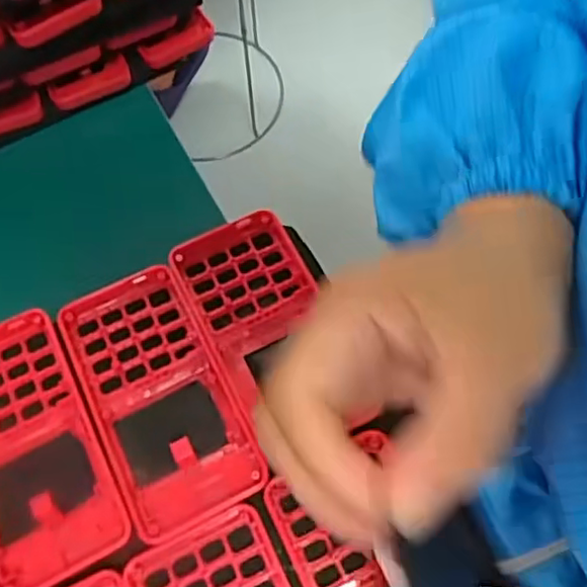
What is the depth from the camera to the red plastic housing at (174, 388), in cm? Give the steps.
Edges: (106, 287), (207, 518)
Real span parallel to the image plane ≈ 12.0 cm
Span in pixels = √((207 − 106)² + (518 − 287)²) = 252 px
Focal length ≈ 640 px
Distance = focal length × real span / span in pixels = 640 × 12.0 / 252 = 30.5 cm
